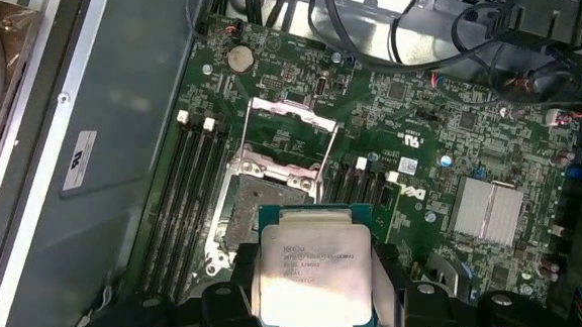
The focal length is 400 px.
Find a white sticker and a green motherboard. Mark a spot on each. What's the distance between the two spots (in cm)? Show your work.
White sticker: pixel (79, 160), depth ≈ 20.0 cm
Green motherboard: pixel (415, 154), depth ≈ 30.5 cm
Offset across the image ≈ 20.1 cm
Depth offset = 30.5 - 20.0 = 10.5 cm
Straight-line distance = √(offset across the image² + depth offset²) = √(20.1² + 10.5²) = 22.7 cm
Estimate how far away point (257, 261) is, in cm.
14.1
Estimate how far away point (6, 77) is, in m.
0.329
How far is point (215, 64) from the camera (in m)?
0.313
